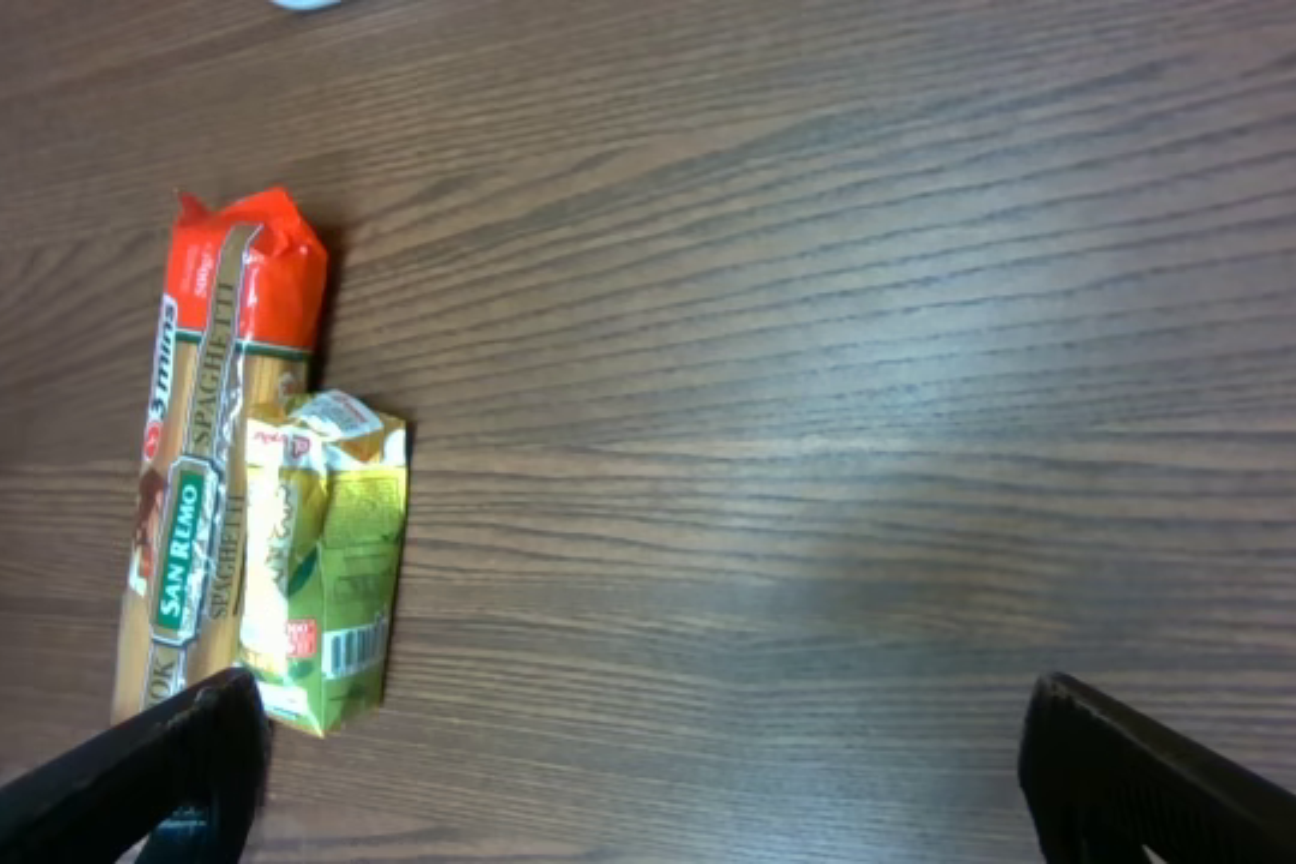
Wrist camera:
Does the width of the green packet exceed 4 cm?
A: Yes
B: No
A
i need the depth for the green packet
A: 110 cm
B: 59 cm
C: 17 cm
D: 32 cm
D
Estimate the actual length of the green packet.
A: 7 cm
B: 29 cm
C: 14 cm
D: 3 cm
C
